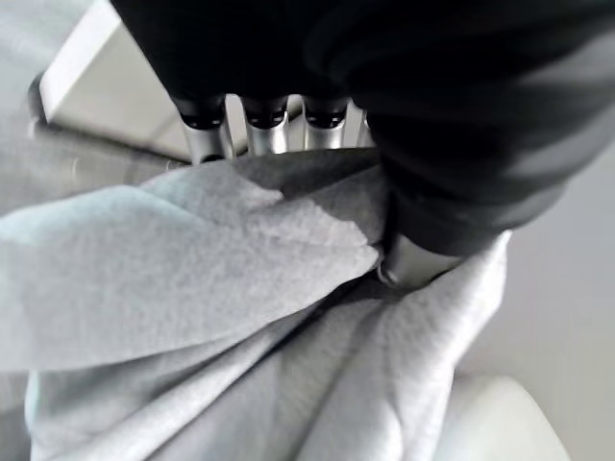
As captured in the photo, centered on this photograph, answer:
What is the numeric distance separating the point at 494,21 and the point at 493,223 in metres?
0.05

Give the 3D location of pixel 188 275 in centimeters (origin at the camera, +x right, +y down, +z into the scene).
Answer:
(-3.4, 0.7, 8.2)

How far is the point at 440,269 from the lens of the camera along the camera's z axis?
94 mm

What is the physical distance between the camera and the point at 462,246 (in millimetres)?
84

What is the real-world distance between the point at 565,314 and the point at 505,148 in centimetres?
75.3

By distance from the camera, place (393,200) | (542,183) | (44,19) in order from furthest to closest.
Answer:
(44,19)
(393,200)
(542,183)

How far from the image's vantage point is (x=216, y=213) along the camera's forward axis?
0.08 metres

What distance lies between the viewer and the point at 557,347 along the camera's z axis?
621mm

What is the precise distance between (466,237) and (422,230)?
0.45 inches

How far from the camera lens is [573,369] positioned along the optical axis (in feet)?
1.99

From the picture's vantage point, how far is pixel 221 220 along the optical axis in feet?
0.27

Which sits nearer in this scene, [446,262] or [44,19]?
[446,262]

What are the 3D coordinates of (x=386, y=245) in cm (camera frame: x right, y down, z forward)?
(2.3, -0.1, 9.6)

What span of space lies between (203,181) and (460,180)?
0.218 feet

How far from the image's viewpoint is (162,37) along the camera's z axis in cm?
7.1

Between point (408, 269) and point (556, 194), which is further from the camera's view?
point (408, 269)

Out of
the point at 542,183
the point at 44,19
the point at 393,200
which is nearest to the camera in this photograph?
the point at 542,183

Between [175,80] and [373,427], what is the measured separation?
0.11 m

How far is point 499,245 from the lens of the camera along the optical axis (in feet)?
0.29

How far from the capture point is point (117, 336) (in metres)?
0.08

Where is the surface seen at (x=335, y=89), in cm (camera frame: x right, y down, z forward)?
(0.7, -4.7, 9.0)

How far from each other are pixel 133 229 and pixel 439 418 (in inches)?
3.97
